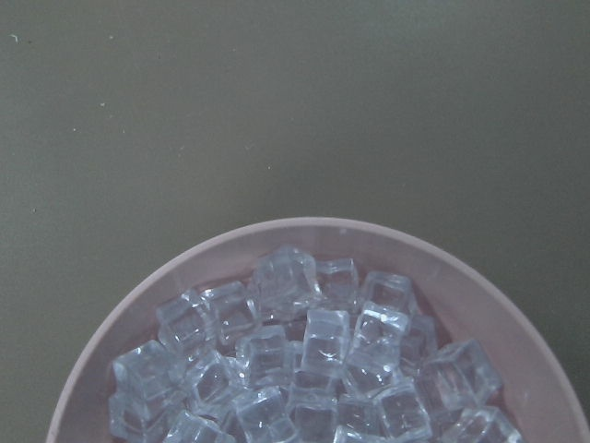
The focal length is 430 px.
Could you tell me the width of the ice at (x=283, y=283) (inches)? 1.2
